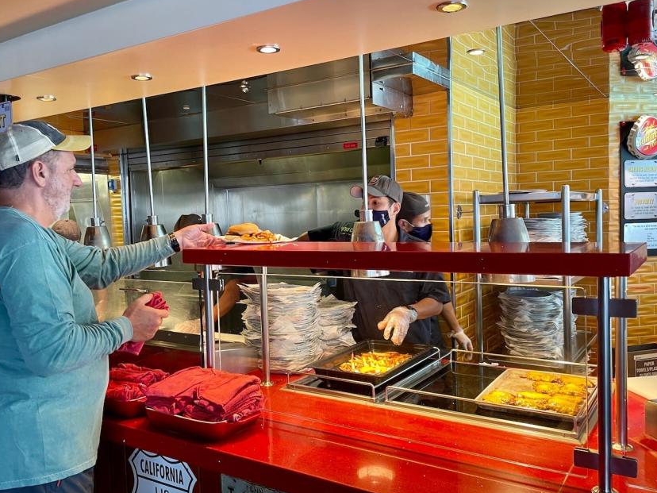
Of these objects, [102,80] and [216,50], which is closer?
[216,50]

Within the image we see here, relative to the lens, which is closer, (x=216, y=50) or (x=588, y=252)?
(x=588, y=252)

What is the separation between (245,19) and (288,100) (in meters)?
2.42

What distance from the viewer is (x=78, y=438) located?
6.21 ft

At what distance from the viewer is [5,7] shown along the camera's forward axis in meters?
2.22

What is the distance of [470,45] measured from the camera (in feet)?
15.5

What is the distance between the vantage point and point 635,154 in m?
5.36

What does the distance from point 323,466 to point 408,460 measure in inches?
10.4

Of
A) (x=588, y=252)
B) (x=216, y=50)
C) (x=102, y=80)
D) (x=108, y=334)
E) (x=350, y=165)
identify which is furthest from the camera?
(x=350, y=165)

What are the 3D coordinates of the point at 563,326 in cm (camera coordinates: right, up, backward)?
(83, -28, -206)

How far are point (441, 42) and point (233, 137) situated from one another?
2.12 m

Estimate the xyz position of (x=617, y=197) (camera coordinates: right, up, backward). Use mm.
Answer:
(2679, 455, -5410)

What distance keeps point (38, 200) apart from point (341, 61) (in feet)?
7.49

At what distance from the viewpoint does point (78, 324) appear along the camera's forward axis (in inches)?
76.9

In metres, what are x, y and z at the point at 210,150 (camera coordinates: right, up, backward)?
(-1.10, 0.89, -5.41)

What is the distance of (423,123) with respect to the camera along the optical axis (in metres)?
4.39

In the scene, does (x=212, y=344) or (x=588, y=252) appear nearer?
(x=588, y=252)

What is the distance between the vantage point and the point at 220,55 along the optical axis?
230cm

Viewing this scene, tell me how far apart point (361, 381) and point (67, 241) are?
1336mm

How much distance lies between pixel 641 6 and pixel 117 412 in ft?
9.56

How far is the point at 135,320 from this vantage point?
6.70ft

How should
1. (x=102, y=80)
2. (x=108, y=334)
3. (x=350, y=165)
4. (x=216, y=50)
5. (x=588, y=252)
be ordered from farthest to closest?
(x=350, y=165) > (x=102, y=80) > (x=216, y=50) > (x=108, y=334) > (x=588, y=252)

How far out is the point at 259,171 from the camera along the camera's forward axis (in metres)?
5.22
